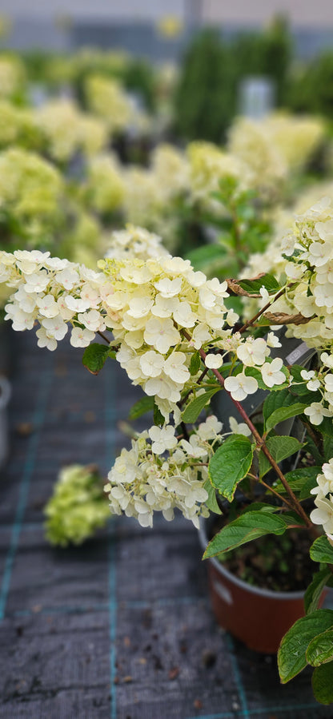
(1) what is distance between the spot at pixel 146,589 and the pot rim at 240,581
A rough figure will do. Reply in plain English.
Solution: I'd say 25 centimetres.
(2) By how much does the camera's distance to the spot at pixel 166,559 exceed its distance to the veined leaf at 245,531? A rough figure will do. Reply in plain English.
Solution: Close to 46 centimetres.
(3) Could you check which is nearer to the camera, the terracotta plant pot at 250,606 or the reddish brown stem at 258,443? Reply in plain English.
Solution: The reddish brown stem, by the look of it.
(4) In this picture, how far from the camera is the white hydrangea flower cluster at 161,321? A rough figure will do. Reply in plain English.
Solution: Somewhere near 65 centimetres.
(5) What's nearer the camera in this picture, the pot rim or the spot at pixel 163,595? Reply in plain English.
Solution: The nearer one is the pot rim.
(6) Could you check if the spot at pixel 26,474 is closer to the camera than 97 centimetres? True or false?
Solution: False.
